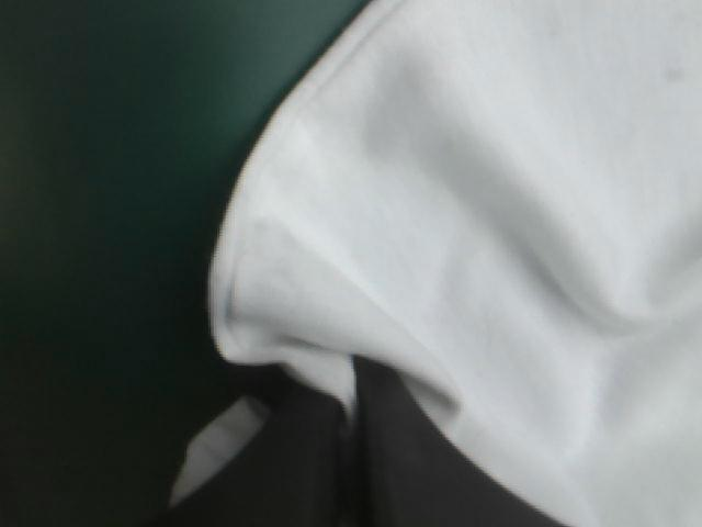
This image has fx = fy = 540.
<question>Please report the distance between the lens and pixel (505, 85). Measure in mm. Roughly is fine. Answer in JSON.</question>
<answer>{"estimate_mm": 111}</answer>
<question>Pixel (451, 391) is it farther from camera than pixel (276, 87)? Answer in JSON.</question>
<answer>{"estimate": true}</answer>
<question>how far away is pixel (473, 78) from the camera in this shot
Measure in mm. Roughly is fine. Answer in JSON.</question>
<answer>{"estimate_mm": 107}</answer>
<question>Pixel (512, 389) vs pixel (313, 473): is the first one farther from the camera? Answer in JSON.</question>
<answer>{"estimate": true}</answer>
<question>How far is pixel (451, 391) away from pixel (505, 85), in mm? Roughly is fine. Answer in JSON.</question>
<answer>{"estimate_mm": 67}</answer>
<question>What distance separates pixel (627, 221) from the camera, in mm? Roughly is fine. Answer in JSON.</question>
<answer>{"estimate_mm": 133}</answer>
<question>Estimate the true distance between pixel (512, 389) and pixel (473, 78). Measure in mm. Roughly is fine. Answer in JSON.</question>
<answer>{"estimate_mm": 76}</answer>
